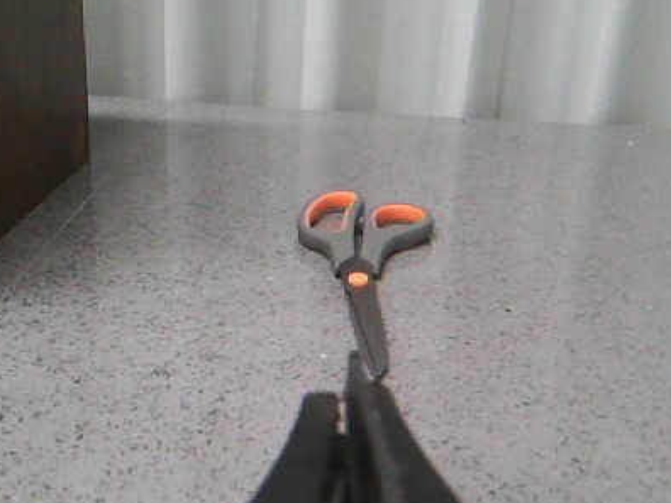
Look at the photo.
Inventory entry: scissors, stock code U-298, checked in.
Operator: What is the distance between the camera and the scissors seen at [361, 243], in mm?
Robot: 457 millimeters or so.
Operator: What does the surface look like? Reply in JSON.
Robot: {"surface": "speckled grey"}
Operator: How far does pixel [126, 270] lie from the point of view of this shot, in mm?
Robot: Maybe 419 millimeters.
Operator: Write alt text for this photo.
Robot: A pair of grey and orange scissors lies on a speckled surface in front of a dark gripper.
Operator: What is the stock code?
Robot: The stock code is U-298.
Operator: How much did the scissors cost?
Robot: Can't tell from the photo.
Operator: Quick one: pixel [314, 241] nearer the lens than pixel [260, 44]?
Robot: Yes
